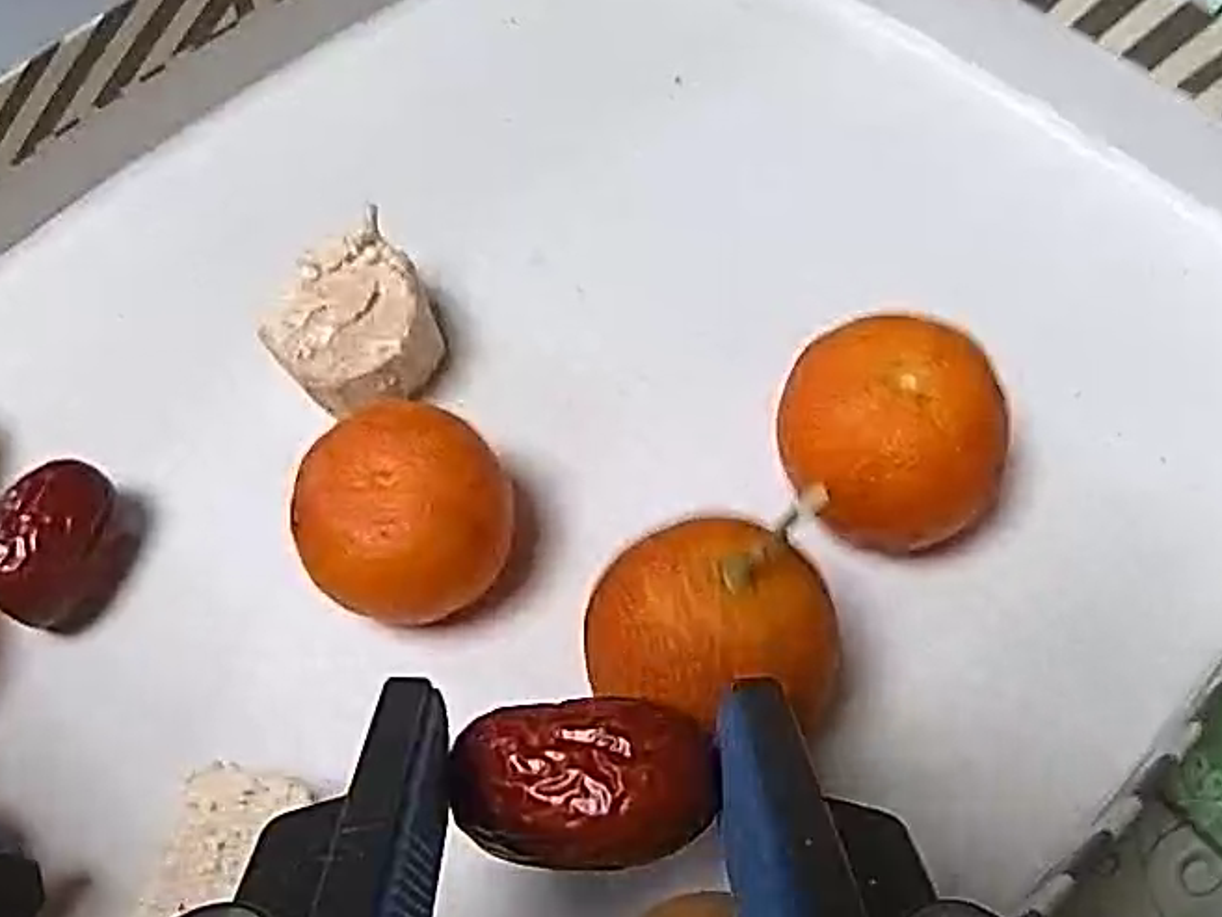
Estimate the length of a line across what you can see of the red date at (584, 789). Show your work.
Actual size ≈ 1.8 cm
Opposite edges: (584, 698), (584, 873)
Apparent size = 873 − 698 = 175 px
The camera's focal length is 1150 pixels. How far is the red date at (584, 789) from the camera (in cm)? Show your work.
Distance from the camera = focal length × actual size / apparent size = 1150 × 1.8 / 175 = 11.8 cm
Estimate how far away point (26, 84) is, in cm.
20.7
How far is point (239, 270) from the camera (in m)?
0.213
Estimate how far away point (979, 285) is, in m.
0.185
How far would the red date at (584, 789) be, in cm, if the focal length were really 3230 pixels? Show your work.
Distance from the camera = focal length × actual size / apparent size = 3230 × 1.8 / 175 = 33.2 cm
